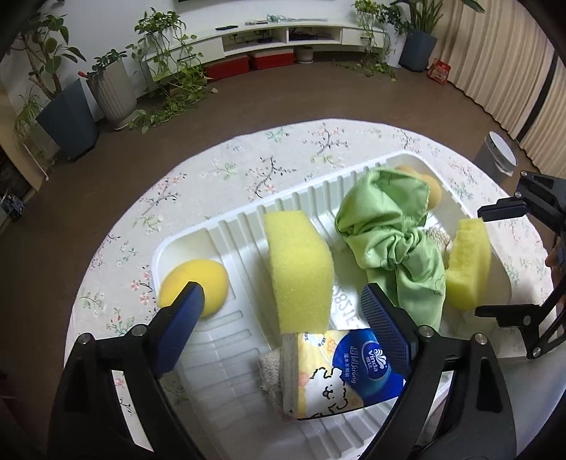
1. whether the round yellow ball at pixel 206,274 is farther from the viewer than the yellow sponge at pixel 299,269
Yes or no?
Yes
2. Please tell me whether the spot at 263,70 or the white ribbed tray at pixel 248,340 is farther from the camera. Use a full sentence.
Comparing how far the spot at 263,70 and the white ribbed tray at pixel 248,340 are from the camera, the farther is the spot at 263,70.
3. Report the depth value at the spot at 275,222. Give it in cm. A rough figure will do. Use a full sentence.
From the viewpoint of this photo, the spot at 275,222 is 13 cm away.
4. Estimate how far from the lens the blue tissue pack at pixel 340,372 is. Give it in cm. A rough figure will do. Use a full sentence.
The camera sees the blue tissue pack at pixel 340,372 at a depth of 10 cm.
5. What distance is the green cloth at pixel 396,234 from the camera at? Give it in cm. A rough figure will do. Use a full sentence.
From where the picture was taken, the green cloth at pixel 396,234 is about 12 cm away.
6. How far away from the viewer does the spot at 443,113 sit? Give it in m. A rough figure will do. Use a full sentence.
From where the picture was taken, the spot at 443,113 is about 1.20 m away.
